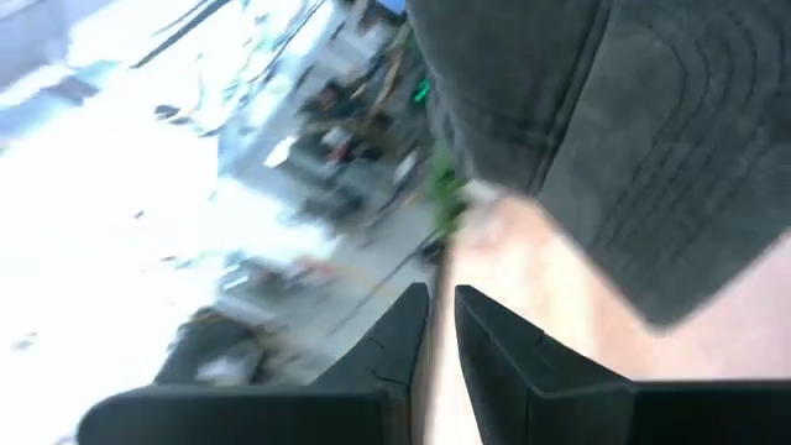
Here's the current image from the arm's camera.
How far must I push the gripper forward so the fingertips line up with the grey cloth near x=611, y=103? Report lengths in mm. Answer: 61
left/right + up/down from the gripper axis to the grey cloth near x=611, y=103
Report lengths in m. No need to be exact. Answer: 0.07 to the right and 0.05 up
